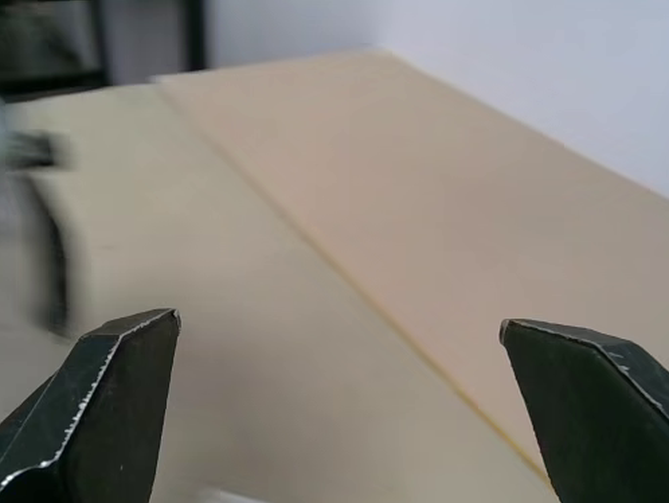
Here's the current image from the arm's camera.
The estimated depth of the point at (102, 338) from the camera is 2.9 inches.
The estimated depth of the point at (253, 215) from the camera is 19.1 inches.
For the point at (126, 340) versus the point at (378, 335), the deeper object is the point at (378, 335).
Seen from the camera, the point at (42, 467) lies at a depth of 2.1 inches.
